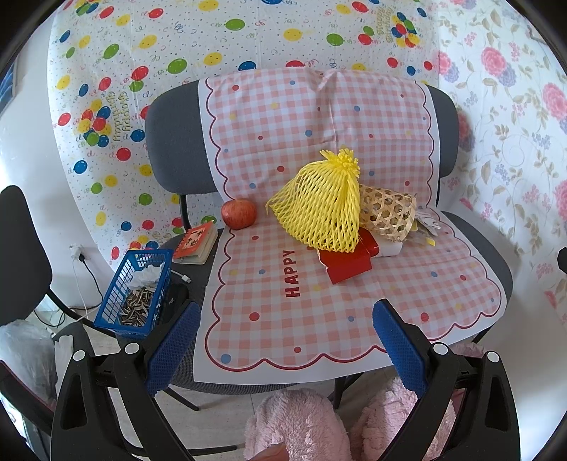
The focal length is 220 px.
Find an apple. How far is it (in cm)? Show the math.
Pixel: (239, 214)
Opposite edges: (221, 217), (257, 211)
Size in the image = √((257 - 221)² + (217 - 211)²) = 36 px
Actual size ≈ 8.4 cm
Distance = focal length × actual size / size in the image = 220 × 8.4 / 36 = 51.3 cm
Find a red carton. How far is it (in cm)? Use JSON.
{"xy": [346, 264], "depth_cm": 32.6}
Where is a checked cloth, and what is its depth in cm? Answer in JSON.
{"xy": [312, 312], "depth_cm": 30.0}
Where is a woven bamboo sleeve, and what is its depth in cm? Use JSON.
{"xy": [388, 213], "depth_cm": 31.3}
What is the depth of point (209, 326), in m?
0.297
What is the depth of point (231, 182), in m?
0.474
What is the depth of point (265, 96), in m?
0.382
